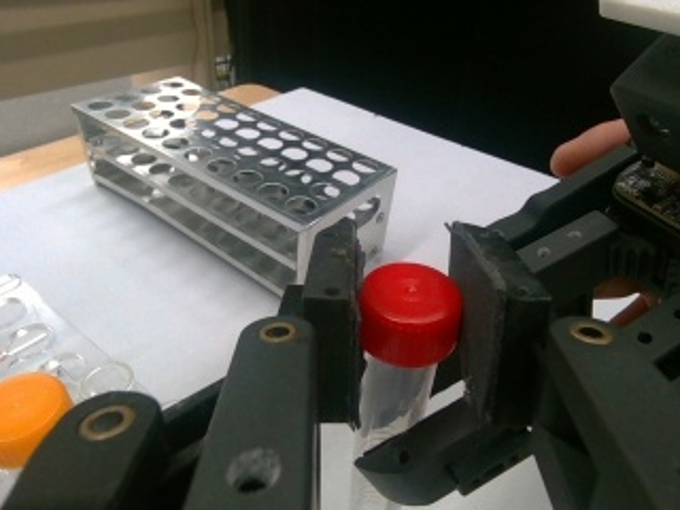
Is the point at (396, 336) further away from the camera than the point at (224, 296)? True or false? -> false
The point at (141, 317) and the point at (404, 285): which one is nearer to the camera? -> the point at (404, 285)
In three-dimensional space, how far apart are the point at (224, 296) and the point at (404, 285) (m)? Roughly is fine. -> 0.24 metres
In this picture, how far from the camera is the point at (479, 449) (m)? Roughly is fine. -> 0.10 metres
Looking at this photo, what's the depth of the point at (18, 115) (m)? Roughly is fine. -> 2.07 metres
